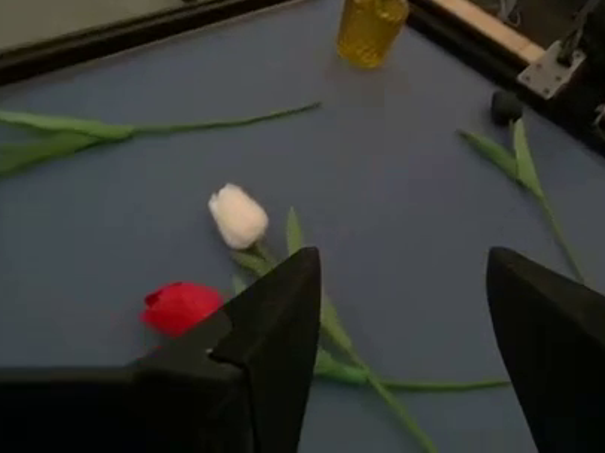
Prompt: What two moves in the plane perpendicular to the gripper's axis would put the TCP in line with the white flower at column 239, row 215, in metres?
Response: Left 0.098 m, down 0.076 m

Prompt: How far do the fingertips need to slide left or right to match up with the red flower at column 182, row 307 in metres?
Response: Left 0.114 m

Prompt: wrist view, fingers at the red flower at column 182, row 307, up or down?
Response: Down

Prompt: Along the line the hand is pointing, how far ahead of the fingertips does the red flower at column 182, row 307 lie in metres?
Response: 0.138 m

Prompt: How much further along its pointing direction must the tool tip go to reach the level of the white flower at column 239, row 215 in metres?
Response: 0.213 m

